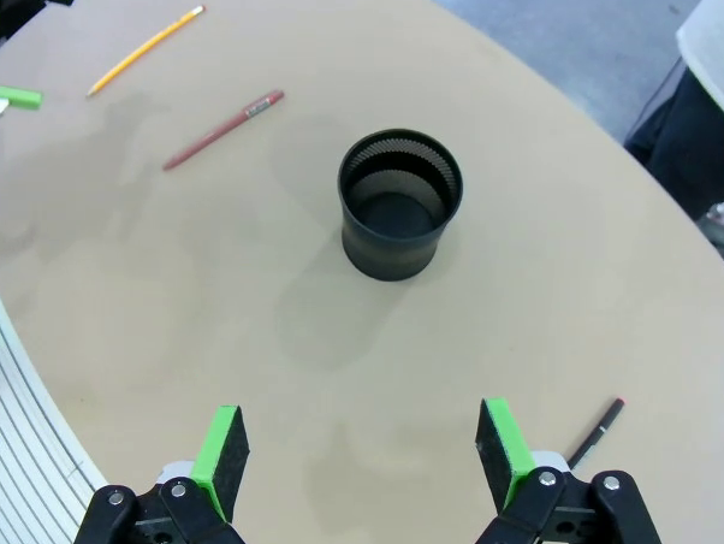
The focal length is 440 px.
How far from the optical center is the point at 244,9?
18.18 inches

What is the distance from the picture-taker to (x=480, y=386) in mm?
340

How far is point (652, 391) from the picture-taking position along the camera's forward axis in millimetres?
336

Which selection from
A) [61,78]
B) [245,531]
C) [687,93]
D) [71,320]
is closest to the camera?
[245,531]

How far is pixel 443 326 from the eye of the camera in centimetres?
35.5

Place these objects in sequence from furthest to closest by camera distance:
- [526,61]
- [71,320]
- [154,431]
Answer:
1. [526,61]
2. [71,320]
3. [154,431]

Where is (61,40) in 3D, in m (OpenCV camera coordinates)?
(-0.431, -0.342, 0.462)

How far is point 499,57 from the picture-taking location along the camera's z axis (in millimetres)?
439

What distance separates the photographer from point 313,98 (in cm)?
41.8

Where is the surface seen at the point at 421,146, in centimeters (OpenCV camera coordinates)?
(4.2, -8.9, 29.9)

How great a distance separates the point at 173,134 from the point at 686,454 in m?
0.610

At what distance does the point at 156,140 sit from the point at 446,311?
0.333m

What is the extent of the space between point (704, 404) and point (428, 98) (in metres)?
0.425

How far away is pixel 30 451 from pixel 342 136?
565mm

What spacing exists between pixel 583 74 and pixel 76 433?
82.22 inches

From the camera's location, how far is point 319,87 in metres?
0.423

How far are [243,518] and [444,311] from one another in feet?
0.788

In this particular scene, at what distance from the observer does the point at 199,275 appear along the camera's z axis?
366 millimetres

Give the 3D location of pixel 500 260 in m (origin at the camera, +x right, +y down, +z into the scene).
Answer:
(0.122, -0.011, 0.371)

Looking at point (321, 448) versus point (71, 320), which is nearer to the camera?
point (321, 448)

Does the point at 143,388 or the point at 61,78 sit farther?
the point at 61,78

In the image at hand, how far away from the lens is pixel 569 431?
328 millimetres

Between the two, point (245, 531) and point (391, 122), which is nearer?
point (245, 531)
